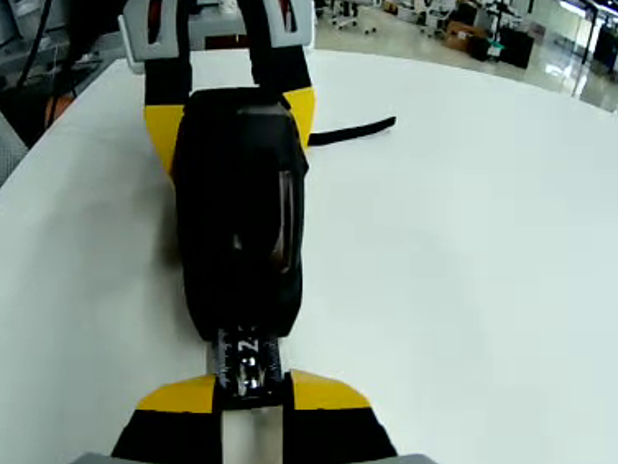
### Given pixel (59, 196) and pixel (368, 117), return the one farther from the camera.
From the camera's viewpoint, the farther of pixel (59, 196) and pixel (368, 117) is pixel (368, 117).

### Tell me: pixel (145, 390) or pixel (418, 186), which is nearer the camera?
Of pixel (145, 390) and pixel (418, 186), the shallower in depth is pixel (145, 390).

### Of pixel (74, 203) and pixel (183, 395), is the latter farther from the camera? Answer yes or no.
No

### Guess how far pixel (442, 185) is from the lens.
The camera is separated from pixel (442, 185) by 0.248 meters.

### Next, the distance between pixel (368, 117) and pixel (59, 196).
Measured in 3D, the distance from pixel (368, 117) to pixel (59, 196) is 0.270 meters.

